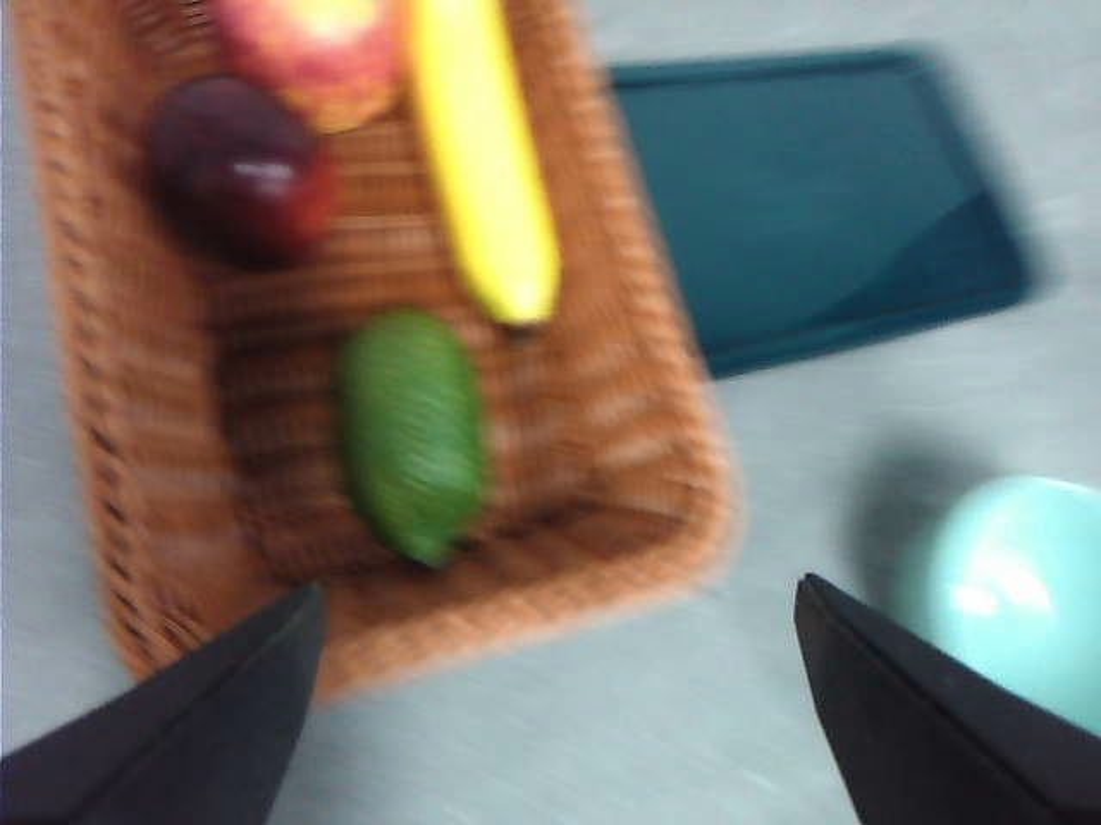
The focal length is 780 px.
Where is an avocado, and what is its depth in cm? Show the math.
Location: (408, 433)
Endpoints: (400, 310), (427, 565)
Size in the image = √((427 − 400)² + (565 − 310)²) = 256 px
True size ≈ 8.8 cm
Depth = focal length × true size ÷ size in the image = 780 × 8.8 ÷ 256 = 26.8 cm
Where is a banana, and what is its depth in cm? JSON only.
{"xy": [482, 164], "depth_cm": 30.0}
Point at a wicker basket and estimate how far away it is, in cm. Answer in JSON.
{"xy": [104, 514], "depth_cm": 22.1}
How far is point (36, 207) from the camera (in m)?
0.30
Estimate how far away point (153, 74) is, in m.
0.31
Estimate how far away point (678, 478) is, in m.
0.28
